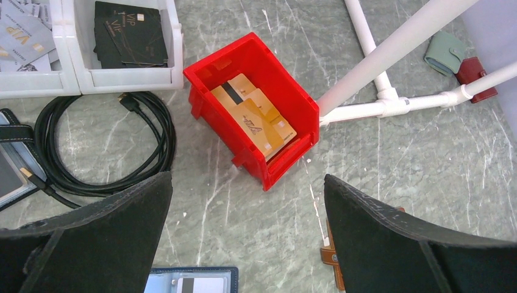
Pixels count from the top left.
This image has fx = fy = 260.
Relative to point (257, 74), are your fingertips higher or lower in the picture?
Lower
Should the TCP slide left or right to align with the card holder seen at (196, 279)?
Left
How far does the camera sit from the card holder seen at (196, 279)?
31.4 centimetres
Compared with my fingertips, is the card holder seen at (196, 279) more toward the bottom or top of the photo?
Bottom
